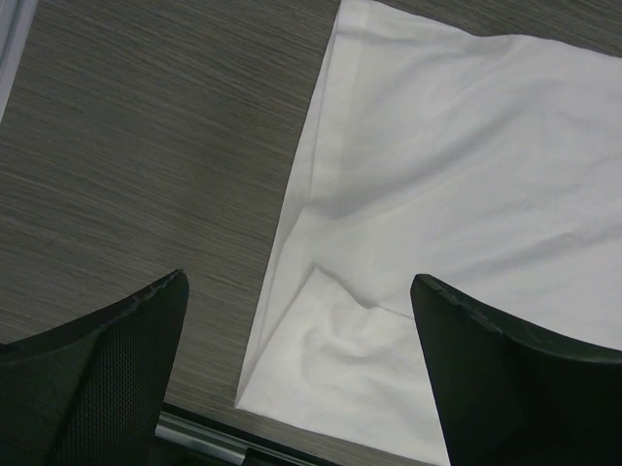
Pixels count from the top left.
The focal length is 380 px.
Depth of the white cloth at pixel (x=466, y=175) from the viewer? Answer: 31cm.
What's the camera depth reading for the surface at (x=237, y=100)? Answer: 30cm.
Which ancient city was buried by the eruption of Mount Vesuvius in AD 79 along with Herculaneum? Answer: Pompeii was buried by that eruption along with Herculaneum.
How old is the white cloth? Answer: The photo can't show how old the cloth is.
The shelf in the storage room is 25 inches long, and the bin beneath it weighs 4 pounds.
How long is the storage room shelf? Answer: The storage room shelf is 25 inches long.
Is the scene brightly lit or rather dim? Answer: The scene is rather dim, with soft, muted light.
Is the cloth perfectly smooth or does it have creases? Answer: It has creases and folds
